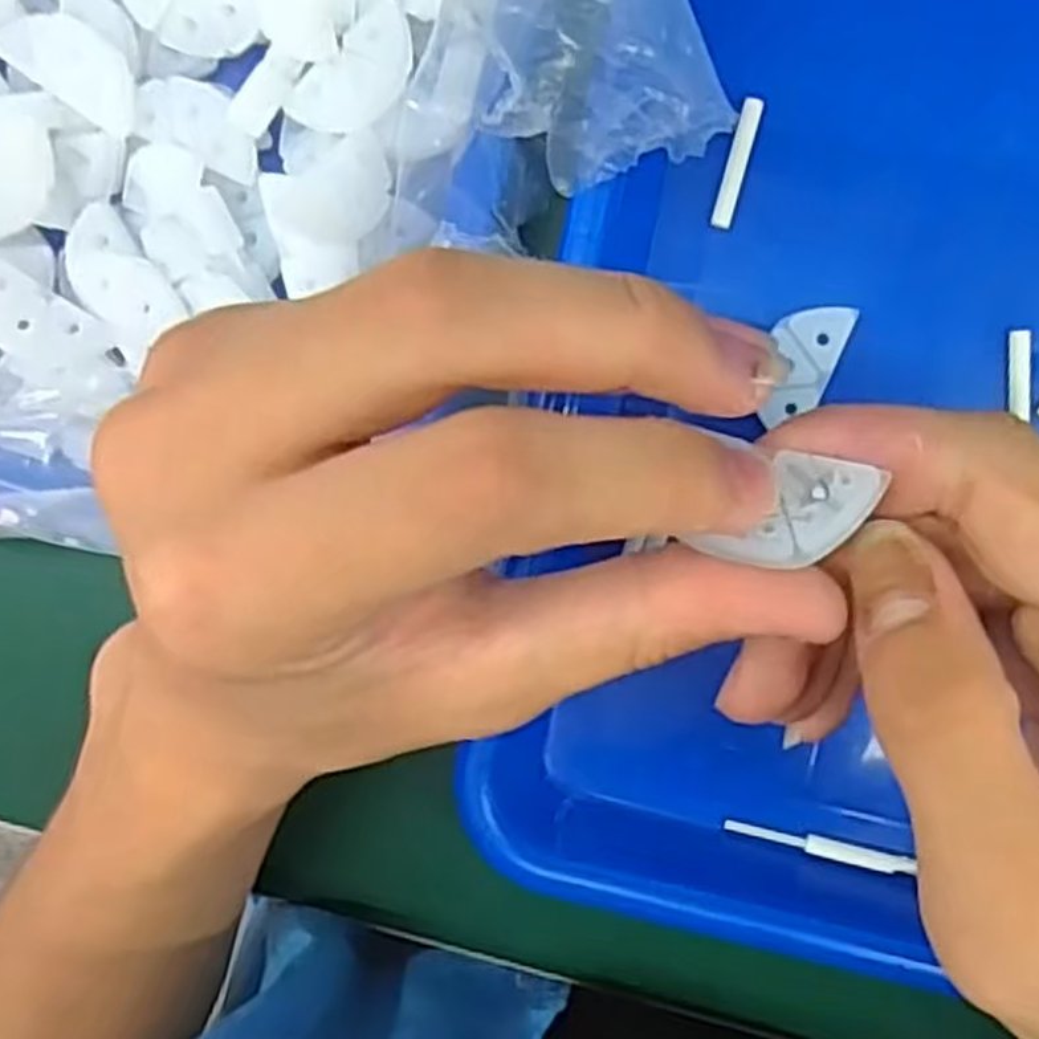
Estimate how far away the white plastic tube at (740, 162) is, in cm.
27.7
